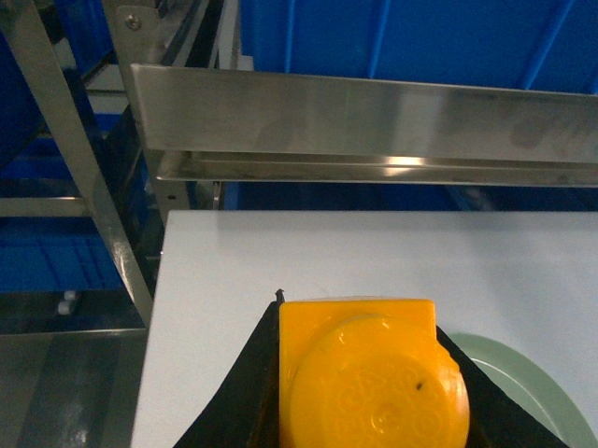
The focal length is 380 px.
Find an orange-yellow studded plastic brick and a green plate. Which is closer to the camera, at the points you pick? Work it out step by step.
Orange-yellow studded plastic brick: pixel (368, 378), depth ≈ 6.0 cm
Green plate: pixel (524, 382), depth ≈ 34.0 cm
Compare the depths: 6.0 < 34.0
Answer: orange-yellow studded plastic brick
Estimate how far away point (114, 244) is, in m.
0.558
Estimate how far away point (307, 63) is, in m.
0.287
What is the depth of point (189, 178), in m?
0.341
